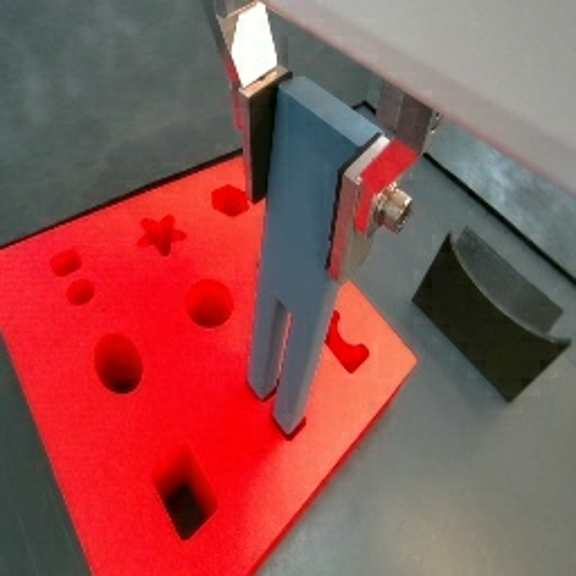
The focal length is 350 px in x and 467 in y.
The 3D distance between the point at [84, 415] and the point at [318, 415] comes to 5.5 in.
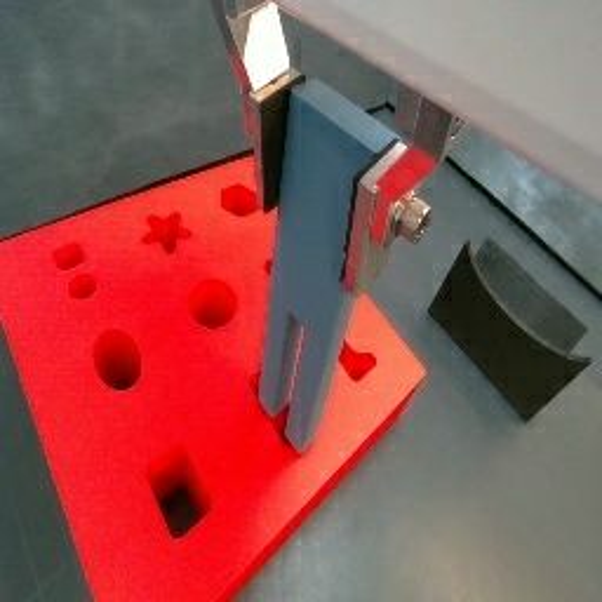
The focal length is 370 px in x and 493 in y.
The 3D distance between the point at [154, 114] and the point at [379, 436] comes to 12.6 in.
